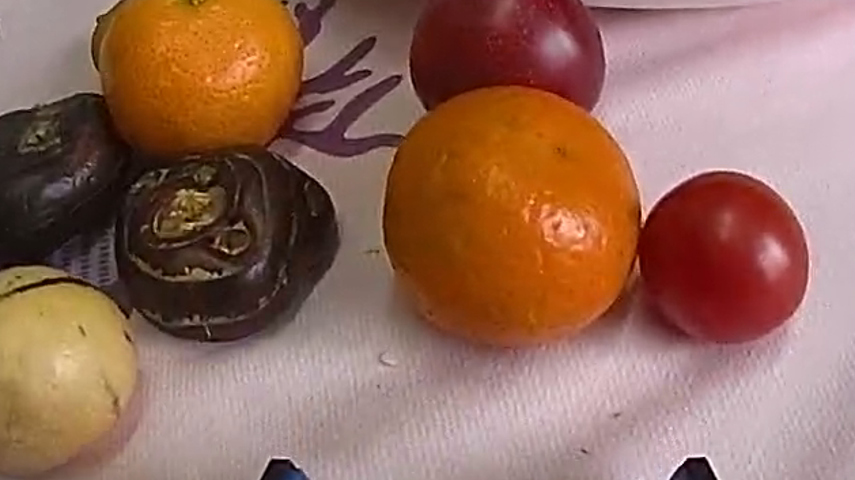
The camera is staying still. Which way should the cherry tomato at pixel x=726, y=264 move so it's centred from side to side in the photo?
left
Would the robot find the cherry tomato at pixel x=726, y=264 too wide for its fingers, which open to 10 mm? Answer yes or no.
yes
